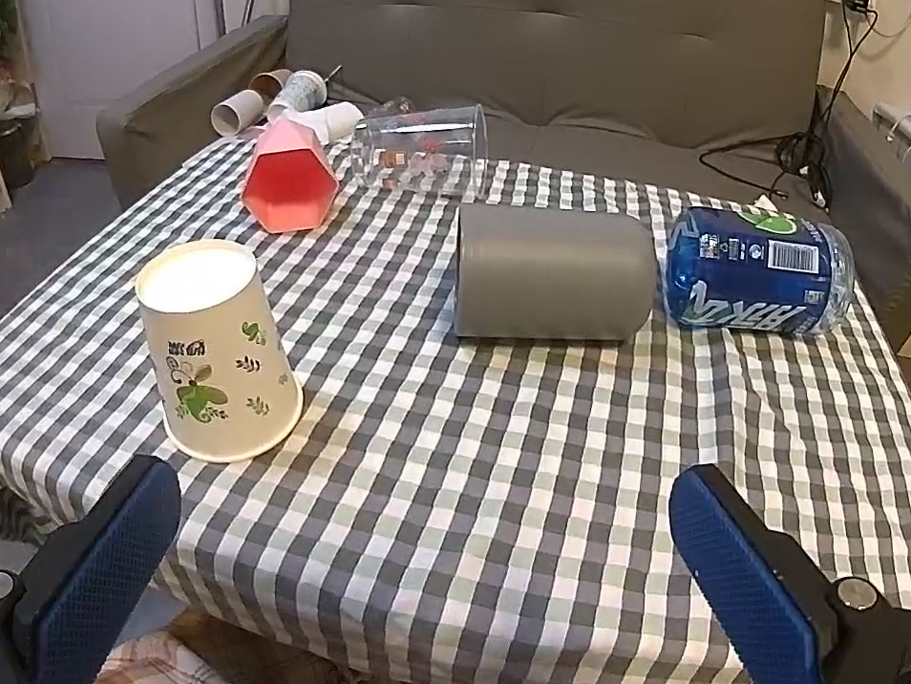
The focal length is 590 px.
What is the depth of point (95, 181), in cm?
167.1
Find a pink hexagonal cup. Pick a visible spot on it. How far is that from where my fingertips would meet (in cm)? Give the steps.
Where the fingertips would meet: at (433, 455), depth: about 12.9 cm
Pink hexagonal cup: at (292, 183), depth: about 39.8 cm
Ahead = object depth - fingertip depth = 39.8 - 12.9 = 26.9 cm
Right of the fingertips: about -9.6 cm
Down from the fingertips: about -11.2 cm
Distance = sqrt(ahead^2 + right^2 + down^2) = sqrt(26.9^2 + (-9.6)^2 + (-11.2)^2) = 30.7 cm
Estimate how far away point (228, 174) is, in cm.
49.6
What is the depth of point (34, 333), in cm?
31.7
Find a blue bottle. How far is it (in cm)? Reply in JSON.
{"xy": [759, 269], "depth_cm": 29.2}
